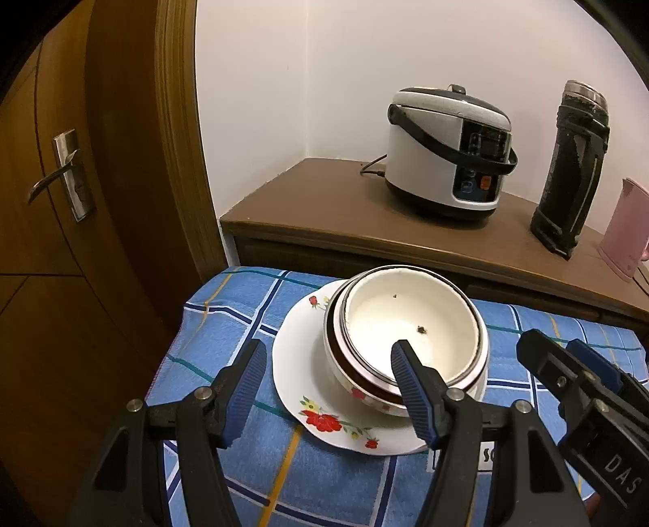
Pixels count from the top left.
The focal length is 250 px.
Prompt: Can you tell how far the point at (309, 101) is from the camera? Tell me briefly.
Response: Close to 0.54 metres.

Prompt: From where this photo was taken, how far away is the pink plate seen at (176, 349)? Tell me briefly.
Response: There isn't a pink plate in this view.

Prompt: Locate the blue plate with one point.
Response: I don't see any blue plate in this image.

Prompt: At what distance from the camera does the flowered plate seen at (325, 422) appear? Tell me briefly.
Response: 0.16 metres or so.

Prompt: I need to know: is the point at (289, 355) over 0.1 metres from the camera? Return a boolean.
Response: True

